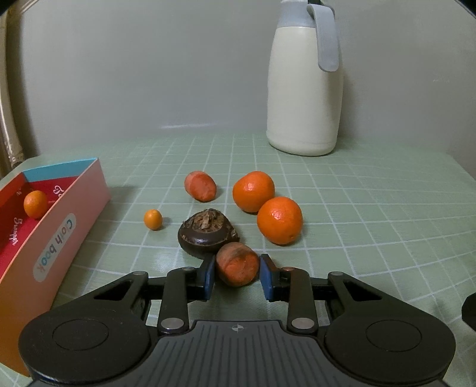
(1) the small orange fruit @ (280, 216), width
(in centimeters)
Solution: 3.9 centimeters
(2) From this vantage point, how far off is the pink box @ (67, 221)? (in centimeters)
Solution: 16.1 centimeters
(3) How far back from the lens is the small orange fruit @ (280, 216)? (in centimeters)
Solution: 17.1 centimeters
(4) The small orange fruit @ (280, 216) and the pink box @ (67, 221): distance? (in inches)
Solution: 7.5 inches
